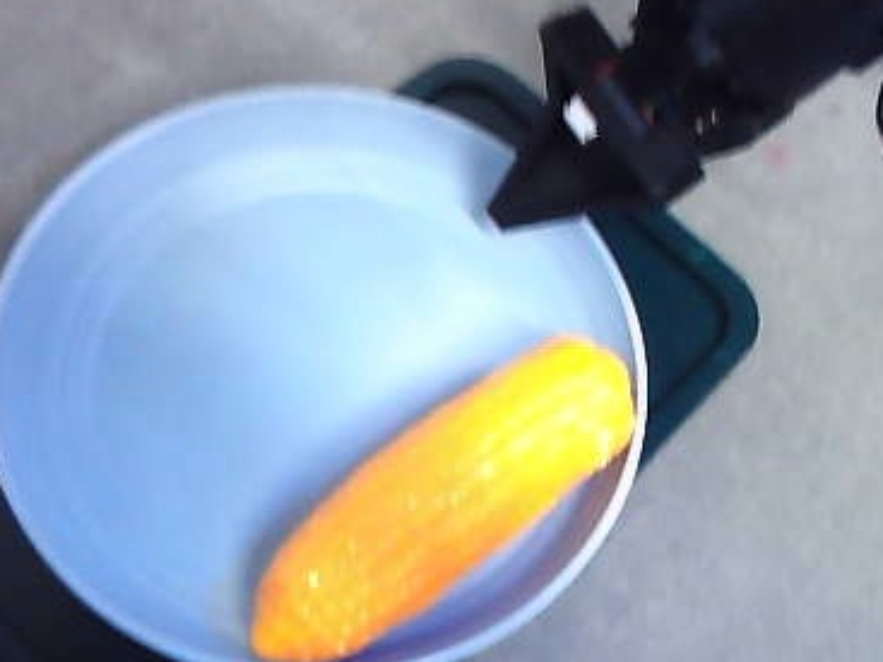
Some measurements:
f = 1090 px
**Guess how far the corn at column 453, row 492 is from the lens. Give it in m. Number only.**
0.320

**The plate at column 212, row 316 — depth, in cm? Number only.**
36.9

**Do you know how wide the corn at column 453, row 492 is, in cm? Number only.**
4.6

